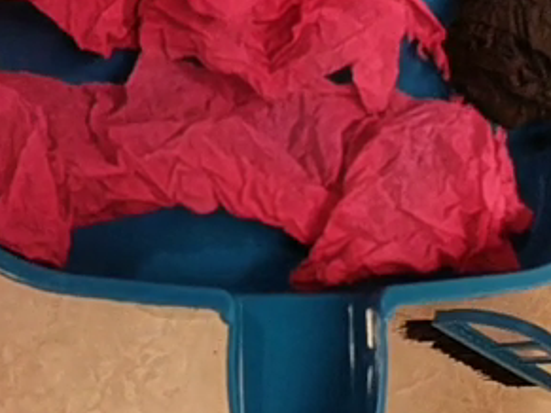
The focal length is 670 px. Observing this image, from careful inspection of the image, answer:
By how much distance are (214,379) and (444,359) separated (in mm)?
150

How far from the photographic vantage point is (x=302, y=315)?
86mm

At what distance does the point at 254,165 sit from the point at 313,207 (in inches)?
0.41

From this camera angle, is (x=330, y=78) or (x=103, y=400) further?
(x=103, y=400)

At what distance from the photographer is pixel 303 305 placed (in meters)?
0.087

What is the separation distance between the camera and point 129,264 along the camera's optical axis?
10.0 centimetres

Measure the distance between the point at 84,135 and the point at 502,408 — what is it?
0.380 metres

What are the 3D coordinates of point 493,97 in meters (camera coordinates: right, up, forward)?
(0.039, 0.020, 0.115)

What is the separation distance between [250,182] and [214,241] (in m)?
0.012

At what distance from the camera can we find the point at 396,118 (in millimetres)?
104

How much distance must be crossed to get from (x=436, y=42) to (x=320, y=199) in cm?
4.3

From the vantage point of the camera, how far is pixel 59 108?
3.83 inches

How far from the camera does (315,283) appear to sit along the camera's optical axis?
0.097 metres

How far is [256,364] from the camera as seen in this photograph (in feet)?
0.279

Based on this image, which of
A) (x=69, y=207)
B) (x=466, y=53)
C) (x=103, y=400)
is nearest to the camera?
(x=69, y=207)

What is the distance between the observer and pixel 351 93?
10.5 cm

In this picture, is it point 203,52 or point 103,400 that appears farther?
point 103,400

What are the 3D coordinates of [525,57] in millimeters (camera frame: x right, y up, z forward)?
(46, 27, 115)

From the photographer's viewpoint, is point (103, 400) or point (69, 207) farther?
point (103, 400)

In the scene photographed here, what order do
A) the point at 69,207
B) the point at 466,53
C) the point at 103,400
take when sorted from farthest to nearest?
1. the point at 103,400
2. the point at 466,53
3. the point at 69,207

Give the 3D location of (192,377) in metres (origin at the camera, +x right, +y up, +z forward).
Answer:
(-0.054, -0.110, 0.420)

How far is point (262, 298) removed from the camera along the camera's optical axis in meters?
0.085

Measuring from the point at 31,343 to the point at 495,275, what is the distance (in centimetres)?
40.3
